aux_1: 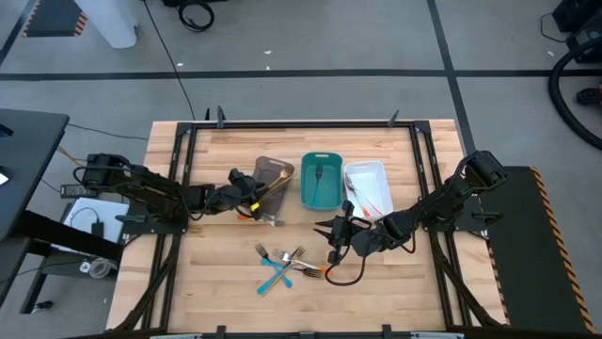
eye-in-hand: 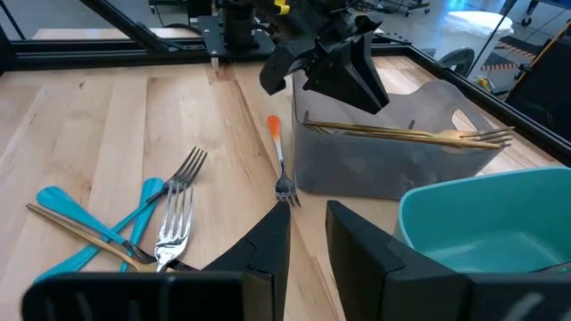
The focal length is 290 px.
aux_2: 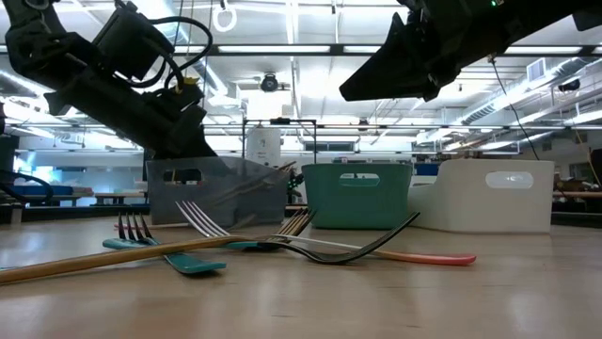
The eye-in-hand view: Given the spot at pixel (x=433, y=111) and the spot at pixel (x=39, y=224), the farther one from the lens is the spot at pixel (x=433, y=111).
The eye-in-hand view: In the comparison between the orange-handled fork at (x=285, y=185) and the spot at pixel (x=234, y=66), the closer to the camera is the orange-handled fork at (x=285, y=185).
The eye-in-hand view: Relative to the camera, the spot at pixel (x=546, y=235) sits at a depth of 27 centimetres.
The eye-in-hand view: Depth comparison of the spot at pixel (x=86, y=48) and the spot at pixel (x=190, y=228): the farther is the spot at pixel (x=86, y=48).
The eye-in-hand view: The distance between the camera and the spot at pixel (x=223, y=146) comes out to 35 centimetres.
